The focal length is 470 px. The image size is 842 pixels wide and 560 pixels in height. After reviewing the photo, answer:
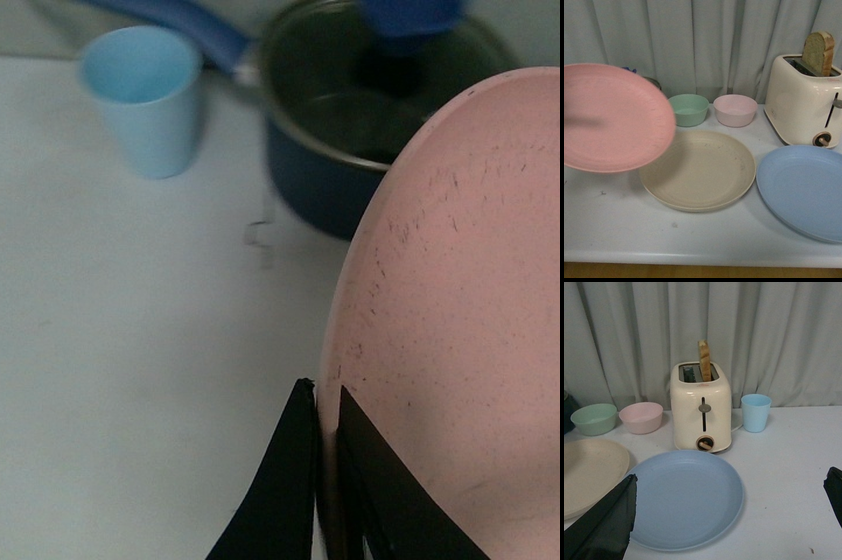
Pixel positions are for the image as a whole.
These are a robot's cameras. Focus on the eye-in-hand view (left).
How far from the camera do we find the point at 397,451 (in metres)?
0.119

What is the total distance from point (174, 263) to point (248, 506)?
27.4 centimetres

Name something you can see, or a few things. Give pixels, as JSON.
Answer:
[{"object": "dark pot", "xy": [361, 112]}]

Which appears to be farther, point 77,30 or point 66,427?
point 77,30

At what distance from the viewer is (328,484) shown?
0.082 metres

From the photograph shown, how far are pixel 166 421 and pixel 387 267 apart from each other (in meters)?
0.200

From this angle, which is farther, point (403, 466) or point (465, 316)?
point (465, 316)

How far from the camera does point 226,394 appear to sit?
284mm

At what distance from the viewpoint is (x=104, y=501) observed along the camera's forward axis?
0.836 ft

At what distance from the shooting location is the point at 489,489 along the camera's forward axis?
0.132 metres

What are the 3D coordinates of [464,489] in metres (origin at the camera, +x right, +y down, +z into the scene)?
(0.051, 0.058, 0.128)

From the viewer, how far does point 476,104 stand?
0.137 meters

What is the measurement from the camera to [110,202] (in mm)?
349

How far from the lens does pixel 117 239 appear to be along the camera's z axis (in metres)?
0.335

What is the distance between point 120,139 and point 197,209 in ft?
0.236

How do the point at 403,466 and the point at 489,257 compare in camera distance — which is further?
the point at 489,257

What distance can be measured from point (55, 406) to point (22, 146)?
8.56 inches

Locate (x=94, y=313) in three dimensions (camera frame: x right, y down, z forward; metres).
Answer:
(-0.124, 0.022, 0.307)
